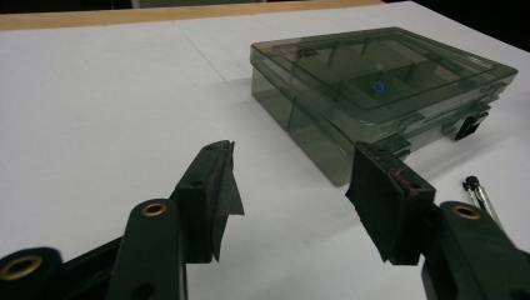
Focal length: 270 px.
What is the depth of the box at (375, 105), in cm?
23.3
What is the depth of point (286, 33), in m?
0.380
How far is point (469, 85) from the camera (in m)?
0.205
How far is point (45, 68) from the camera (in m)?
0.242
